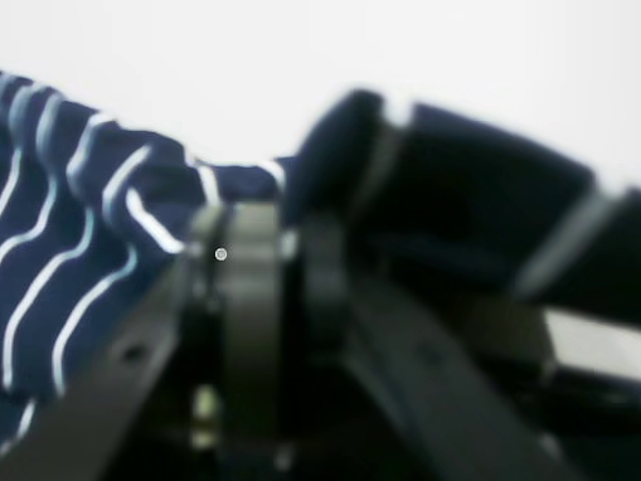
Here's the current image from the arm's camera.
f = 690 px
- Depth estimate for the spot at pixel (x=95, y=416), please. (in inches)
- 3 inches
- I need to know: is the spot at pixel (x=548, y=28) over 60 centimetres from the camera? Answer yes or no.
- no
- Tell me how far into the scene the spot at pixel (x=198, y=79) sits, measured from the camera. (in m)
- 0.29 metres
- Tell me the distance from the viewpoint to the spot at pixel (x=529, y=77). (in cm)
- 24 centimetres
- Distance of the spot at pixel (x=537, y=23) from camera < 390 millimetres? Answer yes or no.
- yes
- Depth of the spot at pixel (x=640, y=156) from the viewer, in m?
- 0.22 metres
